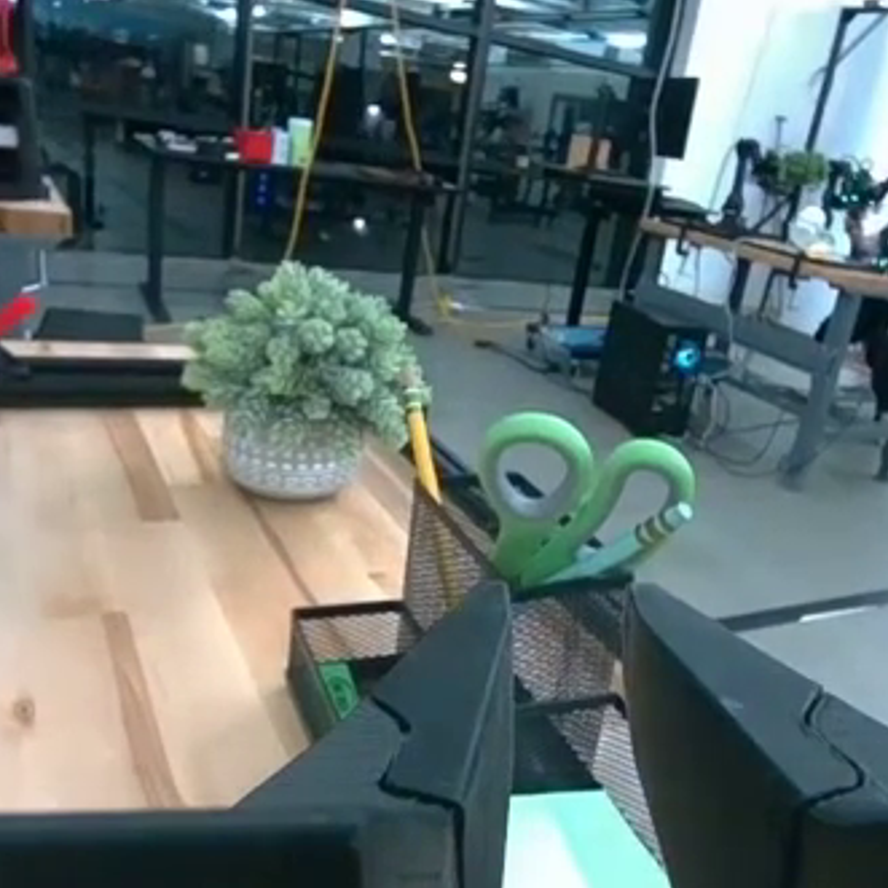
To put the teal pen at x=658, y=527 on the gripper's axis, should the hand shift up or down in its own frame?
down
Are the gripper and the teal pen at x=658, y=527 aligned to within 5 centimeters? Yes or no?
No.
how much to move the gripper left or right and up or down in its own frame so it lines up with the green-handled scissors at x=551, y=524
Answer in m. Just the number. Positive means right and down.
[0.006, 0.077]
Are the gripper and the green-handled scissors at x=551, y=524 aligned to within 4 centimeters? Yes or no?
No.
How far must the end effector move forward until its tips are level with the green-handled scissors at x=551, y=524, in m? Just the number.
0.199
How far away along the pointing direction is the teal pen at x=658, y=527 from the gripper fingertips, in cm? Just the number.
17.7
